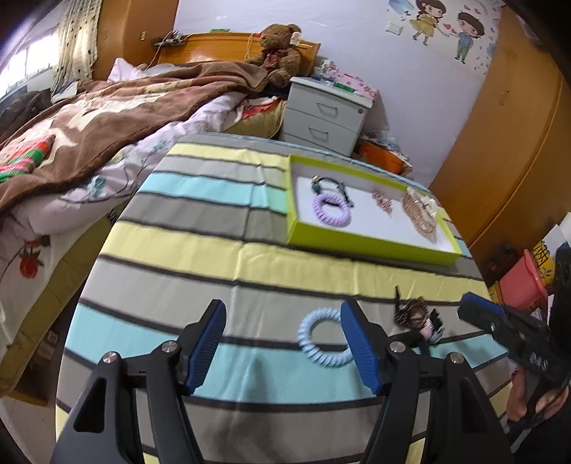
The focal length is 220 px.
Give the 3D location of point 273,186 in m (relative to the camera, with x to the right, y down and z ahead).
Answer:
(-0.013, -0.081, 0.293)

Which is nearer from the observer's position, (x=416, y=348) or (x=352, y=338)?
(x=352, y=338)

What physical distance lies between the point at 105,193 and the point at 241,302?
1.284 ft

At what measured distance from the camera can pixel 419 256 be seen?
0.251 meters

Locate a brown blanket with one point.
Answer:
[107, 118]

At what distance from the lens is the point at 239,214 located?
0.804 ft

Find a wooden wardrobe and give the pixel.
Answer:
(518, 143)

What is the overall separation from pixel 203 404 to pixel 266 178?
0.280 meters

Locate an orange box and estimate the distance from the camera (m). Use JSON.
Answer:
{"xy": [385, 157], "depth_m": 1.120}

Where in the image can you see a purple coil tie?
(318, 207)

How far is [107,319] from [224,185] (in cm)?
21.2

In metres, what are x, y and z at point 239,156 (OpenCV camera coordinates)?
(-0.070, -0.144, 0.331)

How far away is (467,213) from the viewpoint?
715 mm

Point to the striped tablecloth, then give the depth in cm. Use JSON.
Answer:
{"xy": [214, 250], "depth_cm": 20.6}

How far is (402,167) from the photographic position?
1.122 m

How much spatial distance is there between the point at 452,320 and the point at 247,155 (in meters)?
0.397

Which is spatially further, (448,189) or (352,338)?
(448,189)

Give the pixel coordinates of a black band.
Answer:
(328, 182)

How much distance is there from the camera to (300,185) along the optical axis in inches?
12.16

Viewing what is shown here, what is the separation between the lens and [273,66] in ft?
2.900

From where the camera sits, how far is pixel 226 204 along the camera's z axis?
251mm

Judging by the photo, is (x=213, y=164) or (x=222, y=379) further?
(x=213, y=164)

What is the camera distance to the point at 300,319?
0.594 feet
